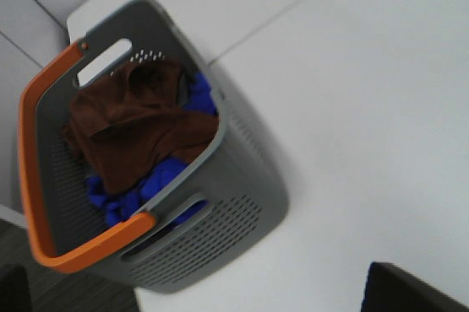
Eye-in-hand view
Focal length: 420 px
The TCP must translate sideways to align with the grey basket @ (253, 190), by 67 millimetres right.
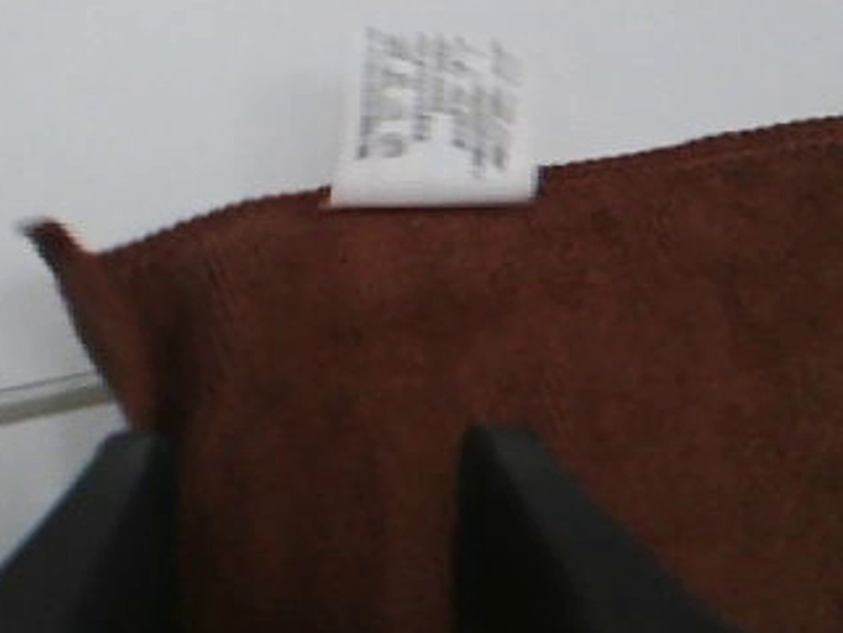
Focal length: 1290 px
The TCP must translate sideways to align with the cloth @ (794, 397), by 65 millimetres right.
